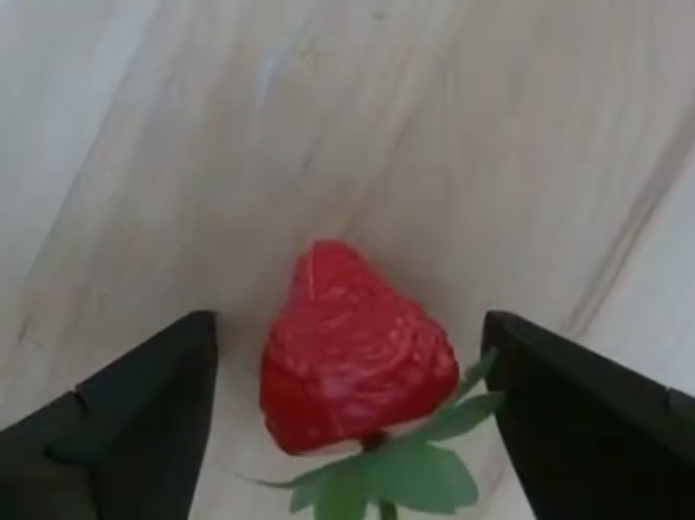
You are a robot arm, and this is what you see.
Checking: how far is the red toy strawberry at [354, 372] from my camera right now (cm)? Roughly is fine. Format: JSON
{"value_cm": 9}
